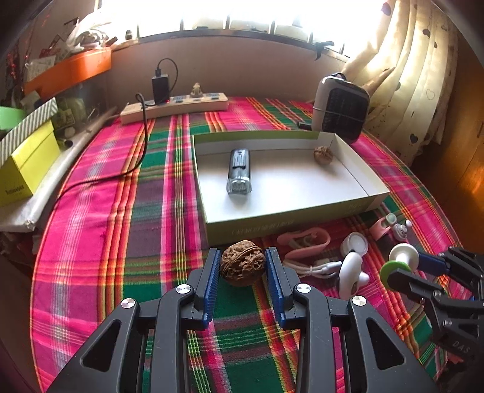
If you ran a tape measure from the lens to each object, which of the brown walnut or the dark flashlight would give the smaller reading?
The brown walnut.
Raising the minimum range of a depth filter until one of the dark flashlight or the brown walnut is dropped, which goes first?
The brown walnut.
